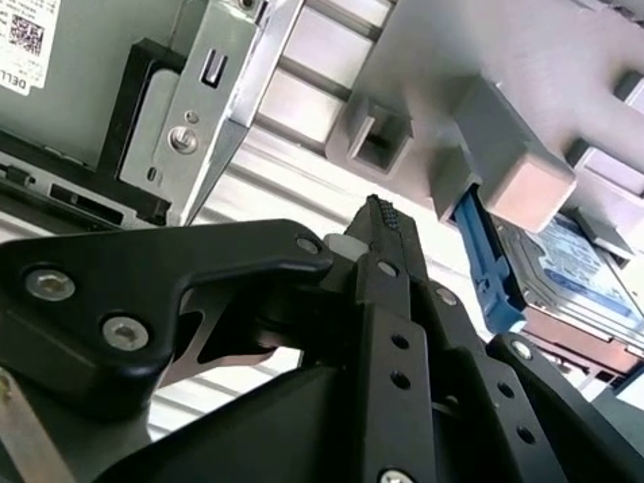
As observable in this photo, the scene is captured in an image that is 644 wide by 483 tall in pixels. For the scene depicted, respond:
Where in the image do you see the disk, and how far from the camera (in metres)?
[578, 266], 0.282 metres

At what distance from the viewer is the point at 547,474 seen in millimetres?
74

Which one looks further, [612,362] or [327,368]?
[612,362]

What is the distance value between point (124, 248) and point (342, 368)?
41 mm

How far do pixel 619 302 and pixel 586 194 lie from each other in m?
0.107

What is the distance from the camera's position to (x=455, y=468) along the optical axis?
0.258 ft

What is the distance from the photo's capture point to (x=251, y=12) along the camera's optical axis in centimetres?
16.0

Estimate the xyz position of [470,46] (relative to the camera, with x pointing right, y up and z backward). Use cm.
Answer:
(8.7, 11.4, -31.4)

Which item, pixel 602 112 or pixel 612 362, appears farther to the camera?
pixel 602 112

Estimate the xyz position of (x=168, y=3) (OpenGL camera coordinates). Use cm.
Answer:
(-4.8, 7.5, -17.3)

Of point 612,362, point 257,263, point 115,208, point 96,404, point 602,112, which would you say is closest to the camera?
point 96,404

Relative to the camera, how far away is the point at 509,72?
318mm

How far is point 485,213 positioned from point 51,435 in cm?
26.3

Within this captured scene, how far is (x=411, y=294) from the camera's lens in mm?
124

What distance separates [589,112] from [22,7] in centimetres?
29.8

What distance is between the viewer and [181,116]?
177mm

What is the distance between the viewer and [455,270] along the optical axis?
0.395 m

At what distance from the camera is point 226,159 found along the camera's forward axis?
0.295m
